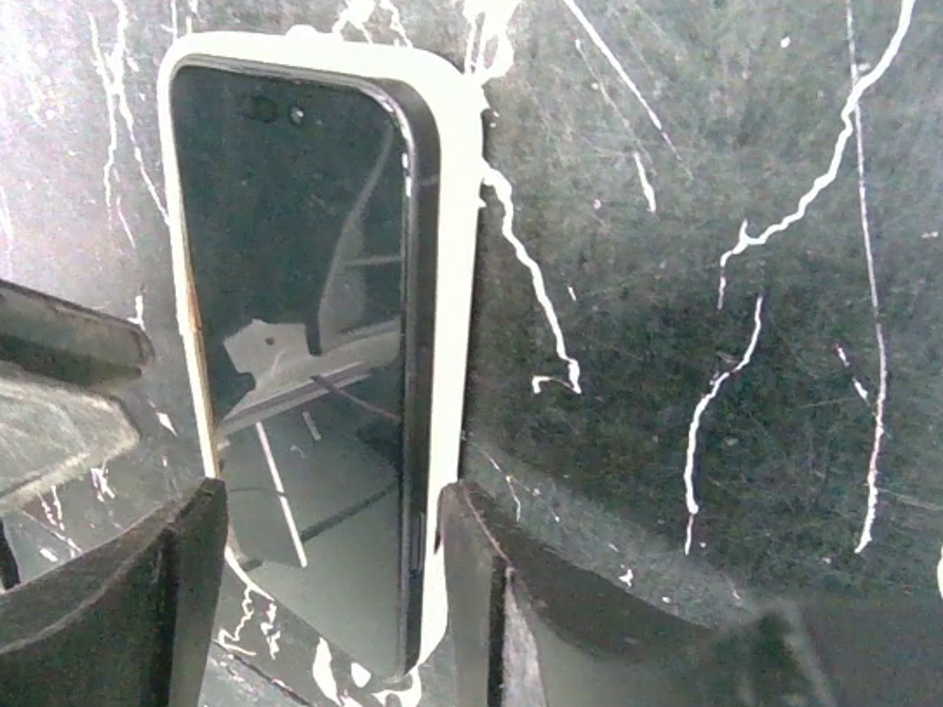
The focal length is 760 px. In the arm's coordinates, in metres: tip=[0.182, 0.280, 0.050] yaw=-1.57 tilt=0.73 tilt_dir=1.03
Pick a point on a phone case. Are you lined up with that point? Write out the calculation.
Phone case: pixel (300, 54)
Where the gripper would land if lowered straight down: (376, 461)
Error right in the picture ≈ -0.025 m
Error up in the picture ≈ 0.076 m
Picture right, in the arm's axes = (cos(yaw), sin(yaw)) = (cos(-1.57), sin(-1.57)) = (0.001, -1.000)
Picture up, in the arm's axes = (-sin(yaw), cos(yaw)) = (1.000, 0.001)
Move = error right × picture right + error up × picture up = -0.025 × (0.001, -1.000) + 0.076 × (1.000, 0.001) = (0.076, 0.025) m
Goal = tip + move = (0.182, 0.280) + (0.076, 0.025) = (0.258, 0.305) m
Length of the move = √(0.076² + 0.025²) = 0.080 m
Lined up (within 0.02 m)? 0.080 ≥ 0.02, so no
